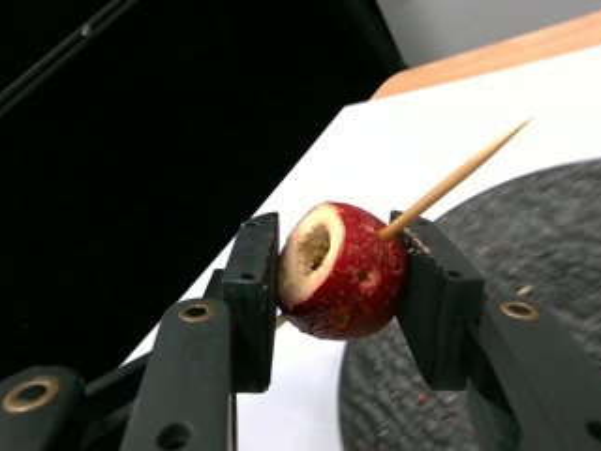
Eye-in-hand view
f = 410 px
The camera is separated from the surface at (x=337, y=155) by 0.504 meters.
The estimated depth of the surface at (x=538, y=158) from the camera is 0.271 meters.
The 3D distance between the surface at (x=538, y=158) and the surface at (x=177, y=49) comes to 1.058 meters.
By my estimate, the surface at (x=506, y=42) is 0.450 meters from the camera.
